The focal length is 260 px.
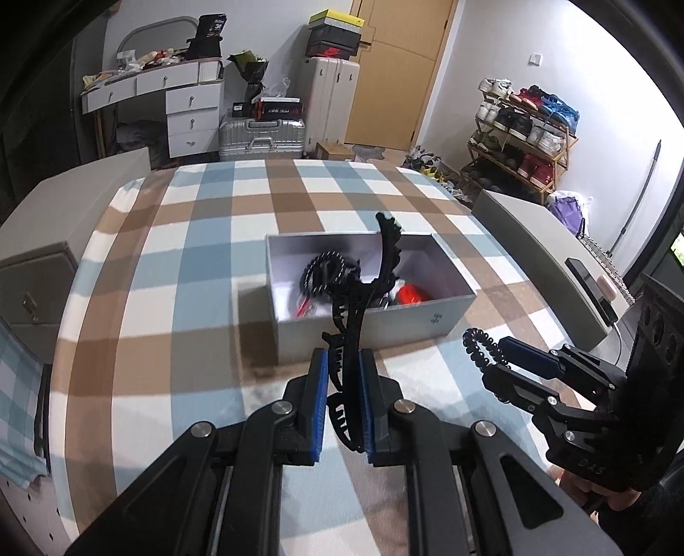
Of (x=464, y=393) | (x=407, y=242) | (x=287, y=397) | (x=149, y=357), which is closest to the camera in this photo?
(x=287, y=397)

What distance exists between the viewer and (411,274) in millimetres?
313

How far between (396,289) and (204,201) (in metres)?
0.32

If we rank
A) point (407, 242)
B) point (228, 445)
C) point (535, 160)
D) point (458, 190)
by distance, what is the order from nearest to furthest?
point (228, 445) < point (407, 242) < point (535, 160) < point (458, 190)

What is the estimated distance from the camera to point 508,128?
42.16 inches

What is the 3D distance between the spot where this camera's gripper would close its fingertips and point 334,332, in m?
0.06

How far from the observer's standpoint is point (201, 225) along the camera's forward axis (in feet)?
1.04

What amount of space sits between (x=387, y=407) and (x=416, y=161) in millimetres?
2075

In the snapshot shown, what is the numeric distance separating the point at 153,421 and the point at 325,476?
0.464 feet

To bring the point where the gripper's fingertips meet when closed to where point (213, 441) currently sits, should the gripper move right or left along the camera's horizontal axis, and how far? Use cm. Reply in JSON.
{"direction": "left", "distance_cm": 3.6}

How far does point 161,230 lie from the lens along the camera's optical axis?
0.30 m

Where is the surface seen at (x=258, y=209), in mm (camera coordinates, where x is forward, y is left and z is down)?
(364, 125, -123)

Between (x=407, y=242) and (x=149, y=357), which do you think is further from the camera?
(x=407, y=242)

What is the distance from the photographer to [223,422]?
0.17 meters

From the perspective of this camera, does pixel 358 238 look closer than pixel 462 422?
No

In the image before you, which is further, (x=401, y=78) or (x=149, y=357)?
(x=401, y=78)

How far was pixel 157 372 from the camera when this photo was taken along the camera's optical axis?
0.588ft

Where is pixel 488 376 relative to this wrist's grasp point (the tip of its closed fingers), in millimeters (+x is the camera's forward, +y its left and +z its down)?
(10, -91, 17)

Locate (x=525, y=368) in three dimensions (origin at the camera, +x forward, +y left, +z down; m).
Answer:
(0.158, -0.137, 0.057)

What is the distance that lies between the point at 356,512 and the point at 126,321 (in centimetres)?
27.0

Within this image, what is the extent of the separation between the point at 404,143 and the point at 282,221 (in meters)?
2.39

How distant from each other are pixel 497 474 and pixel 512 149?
179.0 centimetres

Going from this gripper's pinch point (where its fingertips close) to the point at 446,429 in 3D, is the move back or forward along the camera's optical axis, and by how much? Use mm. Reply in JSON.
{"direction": "back", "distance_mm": 61}

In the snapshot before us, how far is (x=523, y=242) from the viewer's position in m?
0.43

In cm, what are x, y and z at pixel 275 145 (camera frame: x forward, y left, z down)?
(124.2, 36.7, -80.1)

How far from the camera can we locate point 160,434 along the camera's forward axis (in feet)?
0.48

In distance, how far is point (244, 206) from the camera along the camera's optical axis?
364 millimetres
